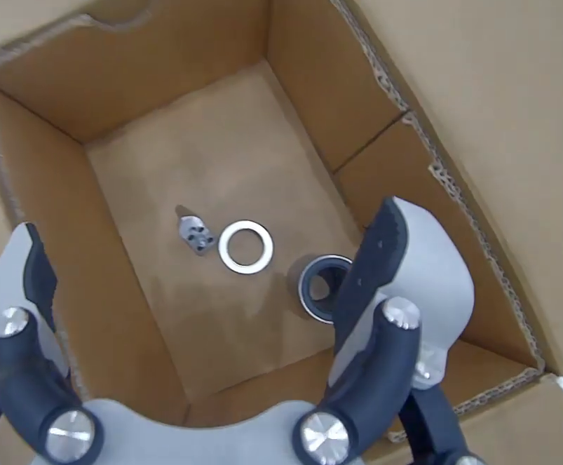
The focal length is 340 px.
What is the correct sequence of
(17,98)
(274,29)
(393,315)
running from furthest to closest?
(274,29) → (17,98) → (393,315)

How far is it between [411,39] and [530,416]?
20.5cm

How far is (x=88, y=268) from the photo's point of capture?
22.5 cm

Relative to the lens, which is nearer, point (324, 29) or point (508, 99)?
point (508, 99)

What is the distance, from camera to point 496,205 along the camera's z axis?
0.612 ft

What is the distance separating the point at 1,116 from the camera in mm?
182

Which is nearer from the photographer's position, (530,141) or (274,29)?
(530,141)

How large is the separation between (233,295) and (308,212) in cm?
11.1

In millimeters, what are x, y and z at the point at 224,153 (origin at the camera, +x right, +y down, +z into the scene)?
(-63, -80, 340)

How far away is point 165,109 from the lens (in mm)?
336

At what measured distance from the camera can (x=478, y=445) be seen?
188 millimetres

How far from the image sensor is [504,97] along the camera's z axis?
0.18m

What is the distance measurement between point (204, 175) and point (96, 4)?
18.0 cm

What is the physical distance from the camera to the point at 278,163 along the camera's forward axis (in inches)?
13.61

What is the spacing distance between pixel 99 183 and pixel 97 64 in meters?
0.14

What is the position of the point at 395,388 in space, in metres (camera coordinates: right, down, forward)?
(0.022, 0.031, 0.073)

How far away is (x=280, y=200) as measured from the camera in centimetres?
34.3
